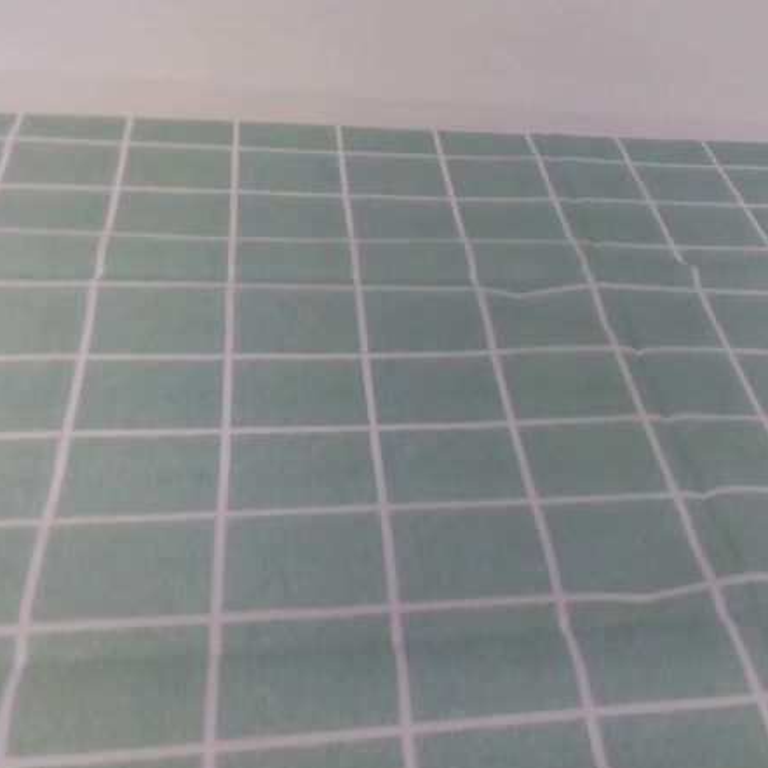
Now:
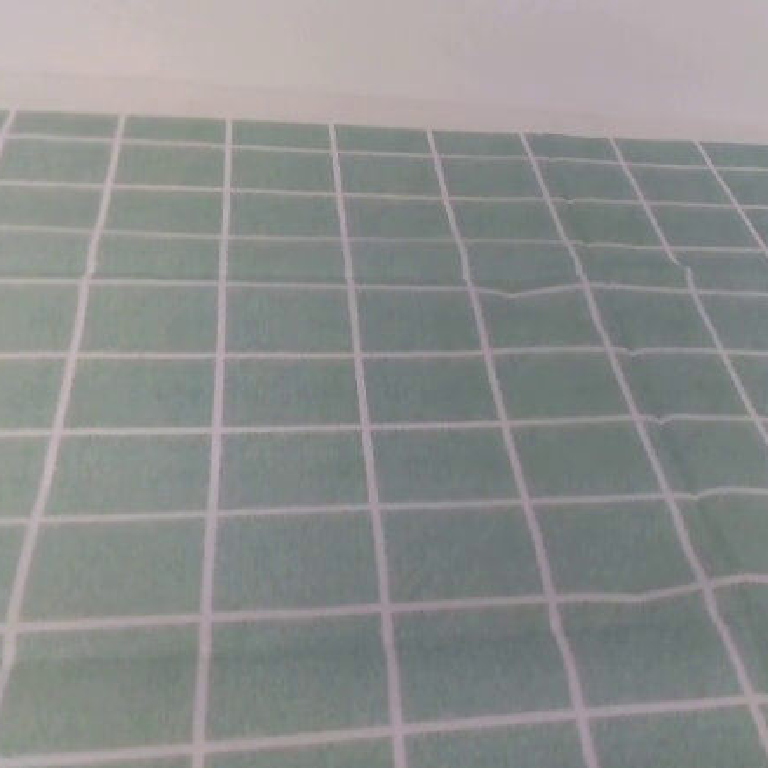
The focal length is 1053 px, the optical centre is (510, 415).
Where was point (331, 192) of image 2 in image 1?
[338, 193]
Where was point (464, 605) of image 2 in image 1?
[472, 604]
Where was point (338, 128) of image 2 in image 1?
[345, 129]
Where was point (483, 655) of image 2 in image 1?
[492, 654]
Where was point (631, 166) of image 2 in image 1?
[637, 165]
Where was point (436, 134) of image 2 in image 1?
[442, 135]
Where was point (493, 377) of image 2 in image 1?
[500, 377]
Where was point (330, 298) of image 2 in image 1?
[337, 299]
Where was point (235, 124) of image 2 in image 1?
[242, 126]
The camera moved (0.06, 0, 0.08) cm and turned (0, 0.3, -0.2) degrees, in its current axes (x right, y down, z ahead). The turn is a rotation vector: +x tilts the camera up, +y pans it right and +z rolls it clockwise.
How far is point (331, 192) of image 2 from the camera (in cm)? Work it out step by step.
Same point in image 1: (338, 193)
Lens distortion: small
Corrected for the turn = (338, 193) rotated by (0, -0.3, 0.2) degrees = (333, 192)
Shift in x = 333 - 331 = 2 px, too small to triangulate
Depth ≈ 53.2 cm
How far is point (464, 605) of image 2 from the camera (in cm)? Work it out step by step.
Same point in image 1: (472, 604)
Lens distortion: small
Corrected for the turn = (472, 604) rotated by (0, -0.3, 0.2) degrees = (466, 604)
Shift in x = 466 - 464 = 2 px, too small to triangulate
Depth ≈ 32.7 cm
